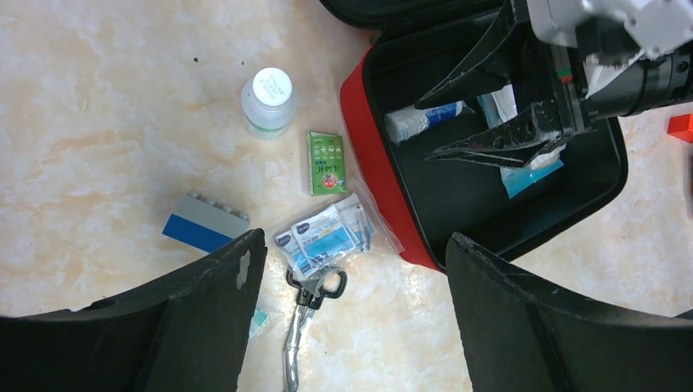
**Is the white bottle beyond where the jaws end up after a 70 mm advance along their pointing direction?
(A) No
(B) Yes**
B

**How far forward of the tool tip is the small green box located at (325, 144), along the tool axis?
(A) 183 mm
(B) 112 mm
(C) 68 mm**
A

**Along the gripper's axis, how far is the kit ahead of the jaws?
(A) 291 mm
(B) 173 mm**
B

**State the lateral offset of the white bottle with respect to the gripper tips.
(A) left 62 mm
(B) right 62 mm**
A

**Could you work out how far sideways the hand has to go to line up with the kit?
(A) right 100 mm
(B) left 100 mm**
A

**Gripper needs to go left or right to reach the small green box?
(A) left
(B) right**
A

